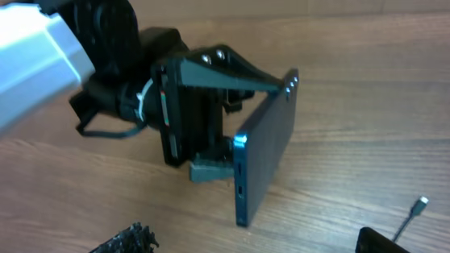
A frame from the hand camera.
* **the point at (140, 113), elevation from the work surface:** 24.5 cm.
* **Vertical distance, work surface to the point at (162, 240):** 0.0 cm.
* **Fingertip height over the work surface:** 32.5 cm.
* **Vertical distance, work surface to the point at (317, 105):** 0.0 cm.
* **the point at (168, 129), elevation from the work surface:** 24.1 cm.
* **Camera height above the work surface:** 42.3 cm.
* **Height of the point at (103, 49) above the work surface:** 29.3 cm.
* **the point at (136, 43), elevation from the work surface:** 27.3 cm.
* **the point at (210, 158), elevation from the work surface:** 20.2 cm.
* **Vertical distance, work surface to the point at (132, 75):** 25.7 cm.
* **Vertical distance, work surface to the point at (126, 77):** 26.2 cm.
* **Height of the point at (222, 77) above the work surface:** 27.3 cm.
